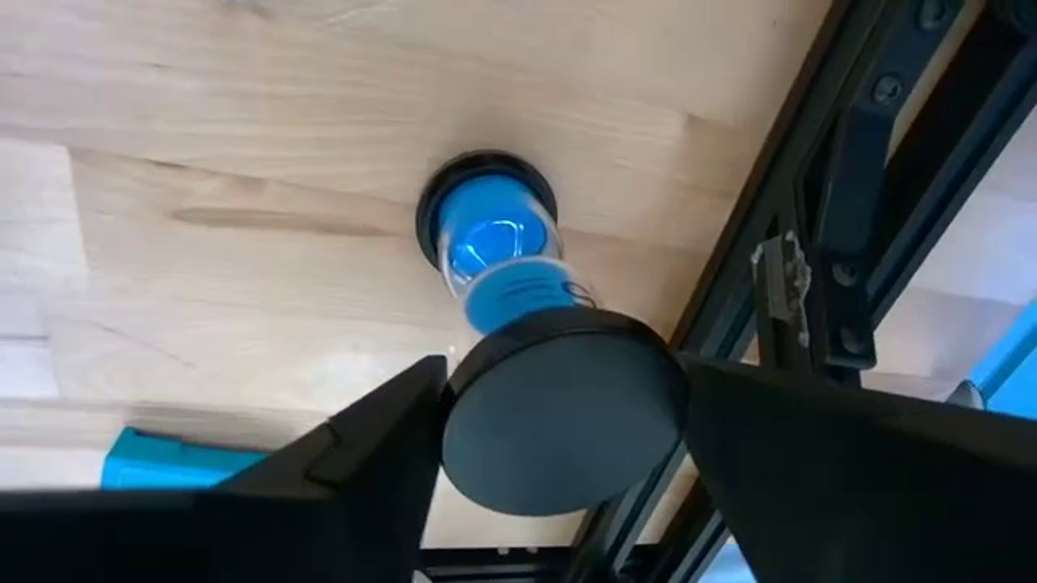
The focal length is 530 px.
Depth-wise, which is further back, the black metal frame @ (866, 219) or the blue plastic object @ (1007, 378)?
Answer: the blue plastic object
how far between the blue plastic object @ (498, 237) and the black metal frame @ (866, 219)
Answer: 10.8cm
